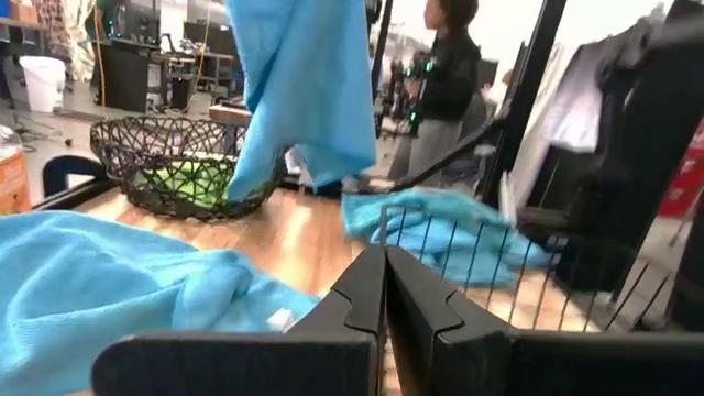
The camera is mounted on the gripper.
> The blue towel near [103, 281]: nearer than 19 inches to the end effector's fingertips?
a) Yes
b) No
a
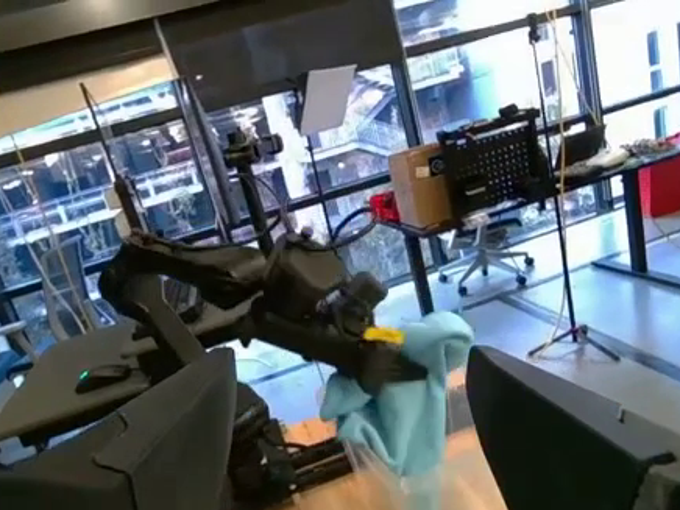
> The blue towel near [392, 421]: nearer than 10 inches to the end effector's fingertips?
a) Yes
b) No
b
